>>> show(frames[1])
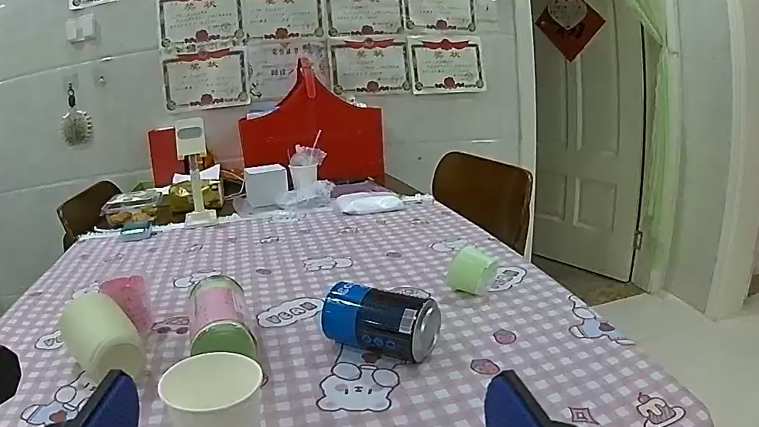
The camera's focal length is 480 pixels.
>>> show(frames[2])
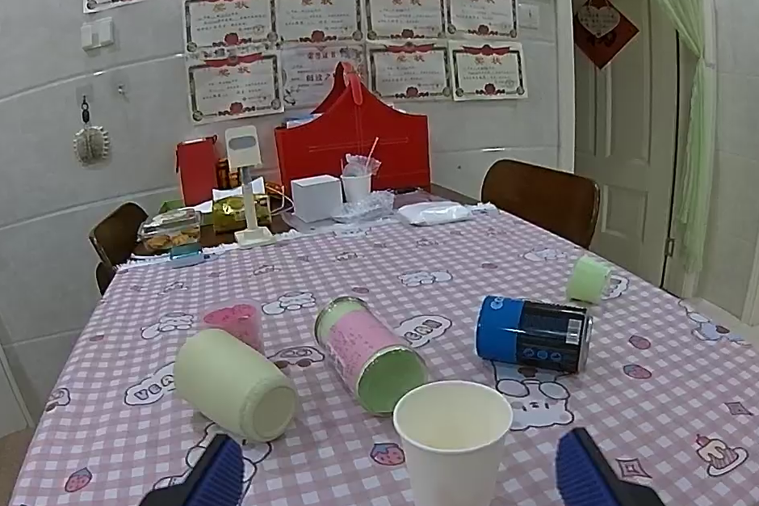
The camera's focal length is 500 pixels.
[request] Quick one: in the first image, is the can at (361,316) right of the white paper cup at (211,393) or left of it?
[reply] Right
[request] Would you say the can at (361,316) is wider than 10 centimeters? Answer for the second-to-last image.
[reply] No
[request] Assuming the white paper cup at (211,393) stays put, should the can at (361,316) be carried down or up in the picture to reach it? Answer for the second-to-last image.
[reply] Down
